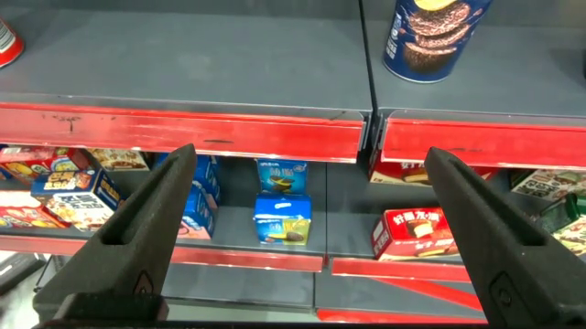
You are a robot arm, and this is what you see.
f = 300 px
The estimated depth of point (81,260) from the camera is 2.8 in.
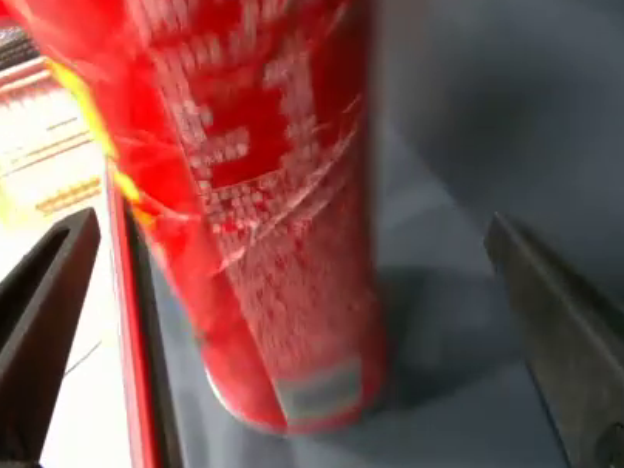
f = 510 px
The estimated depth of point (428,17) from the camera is 13.5 in.
